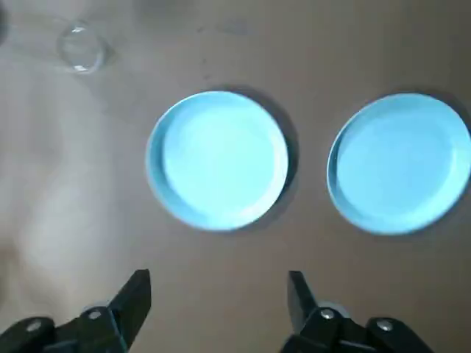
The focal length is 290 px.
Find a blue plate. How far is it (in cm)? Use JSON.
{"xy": [216, 154], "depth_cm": 39.0}
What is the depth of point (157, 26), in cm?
35.5
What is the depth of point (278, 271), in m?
0.43
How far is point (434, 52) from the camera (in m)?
0.35
